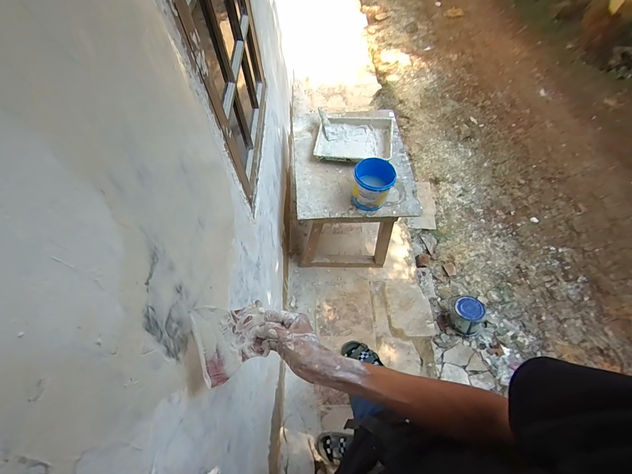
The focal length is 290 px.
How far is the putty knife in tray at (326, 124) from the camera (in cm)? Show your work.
Endpoints: (318, 107), (334, 140)
Real size ≈ 18.2 cm
Size in the image = √((334 − 318)² + (140 − 107)²) = 37 px
Depth = focal length × real size ÷ size in the image = 290 × 18.2 ÷ 37 = 142.6 cm
